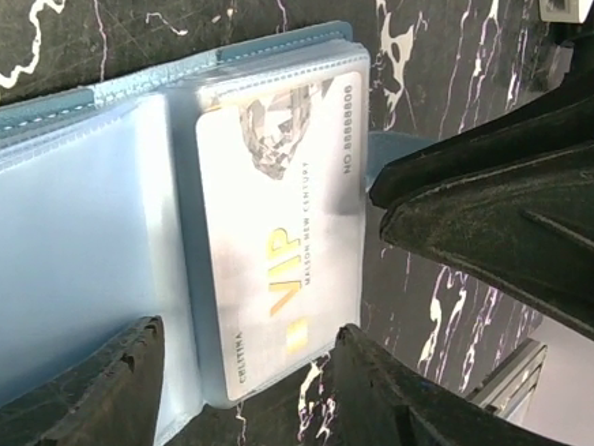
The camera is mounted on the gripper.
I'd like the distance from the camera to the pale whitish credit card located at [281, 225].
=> The depth of the pale whitish credit card located at [281, 225] is 0.158 m.
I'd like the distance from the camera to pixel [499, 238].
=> The depth of pixel [499, 238] is 0.169 m.
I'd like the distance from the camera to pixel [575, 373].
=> The depth of pixel [575, 373] is 0.725 m.
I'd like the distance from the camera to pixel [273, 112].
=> The depth of pixel [273, 112] is 0.144 m.
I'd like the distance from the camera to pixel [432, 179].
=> The depth of pixel [432, 179] is 0.171 m.
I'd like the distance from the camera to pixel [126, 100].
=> The depth of pixel [126, 100] is 0.123 m.
